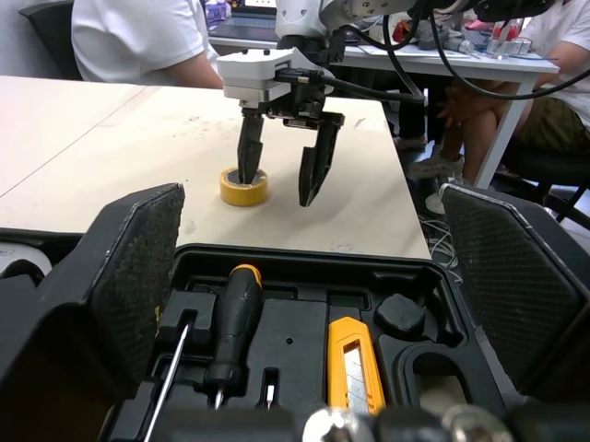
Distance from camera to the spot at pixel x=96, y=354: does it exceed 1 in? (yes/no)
Yes.
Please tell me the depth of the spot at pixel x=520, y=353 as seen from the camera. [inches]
2.7 in.
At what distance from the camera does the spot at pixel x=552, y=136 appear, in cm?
109.9 cm.
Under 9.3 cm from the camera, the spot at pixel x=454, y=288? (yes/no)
No.
